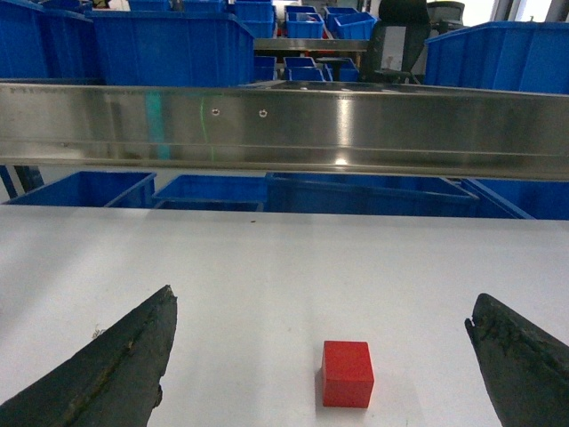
Measured from the camera, the magnetic block at 348,373 is 0.261 meters away.
The true width of the magnetic block at 348,373 is 0.038 meters.
